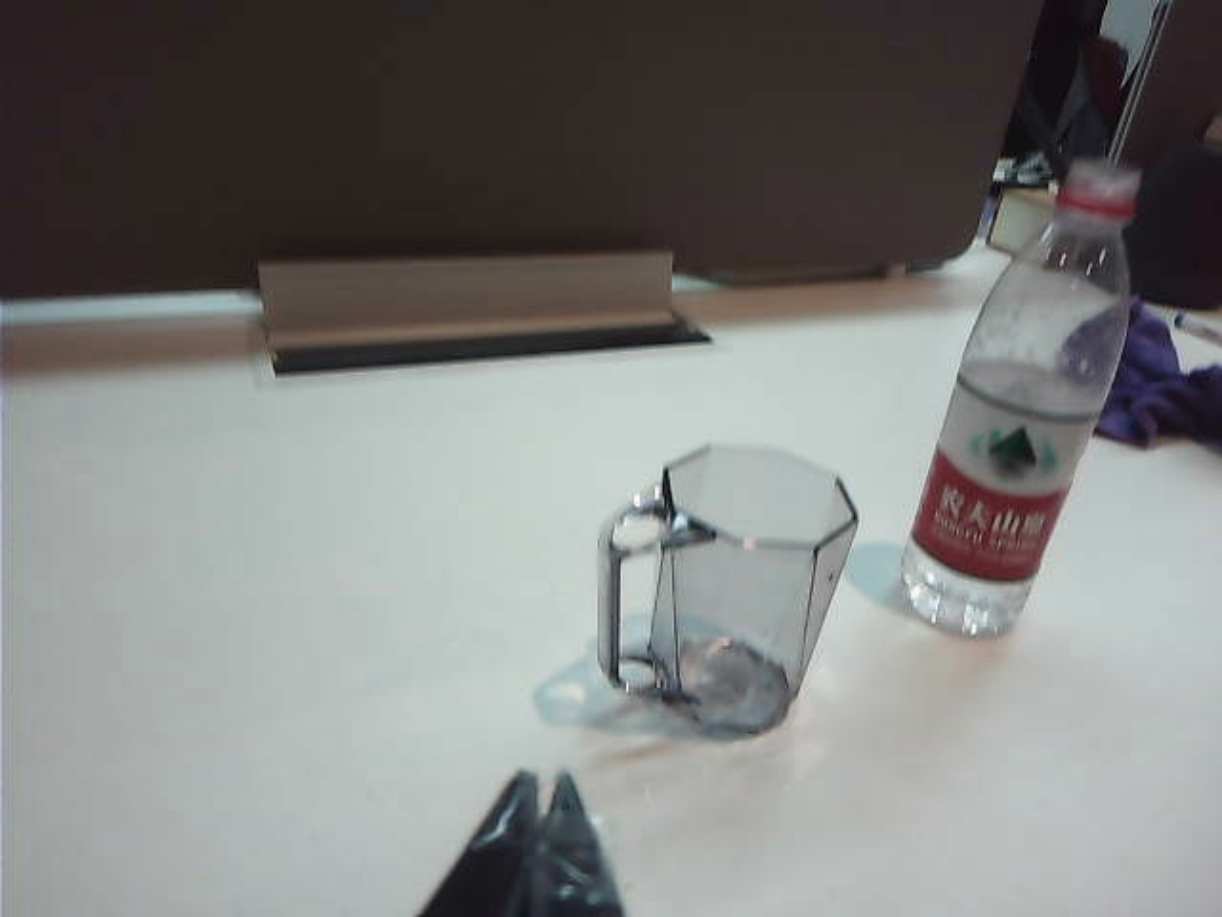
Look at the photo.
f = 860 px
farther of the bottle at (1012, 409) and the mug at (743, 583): bottle
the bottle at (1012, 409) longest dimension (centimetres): 23
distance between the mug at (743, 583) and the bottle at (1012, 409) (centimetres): 16
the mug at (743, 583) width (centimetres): 10
